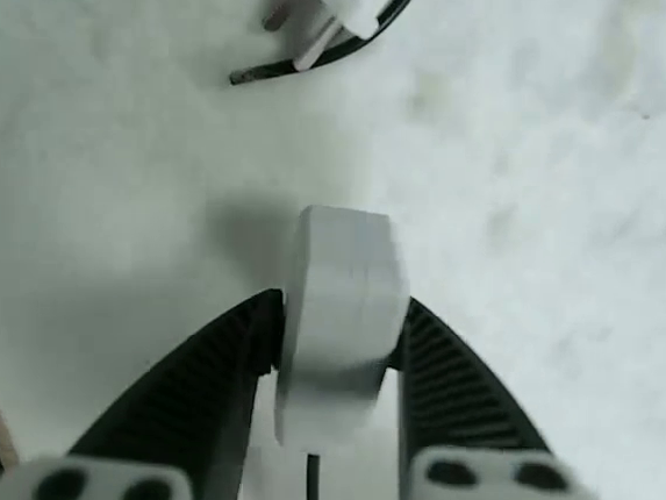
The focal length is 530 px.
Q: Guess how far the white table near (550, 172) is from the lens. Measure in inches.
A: Approximately 5.5 inches.
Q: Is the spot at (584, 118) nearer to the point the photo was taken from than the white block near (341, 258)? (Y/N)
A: N
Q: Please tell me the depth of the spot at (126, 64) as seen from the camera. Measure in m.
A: Roughly 0.131 meters.
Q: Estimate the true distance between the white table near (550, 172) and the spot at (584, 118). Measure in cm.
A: Looks like 1.5 centimeters.
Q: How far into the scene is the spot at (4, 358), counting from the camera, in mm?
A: 167 millimeters or so.
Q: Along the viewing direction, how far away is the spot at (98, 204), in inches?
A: It's about 5.7 inches away.
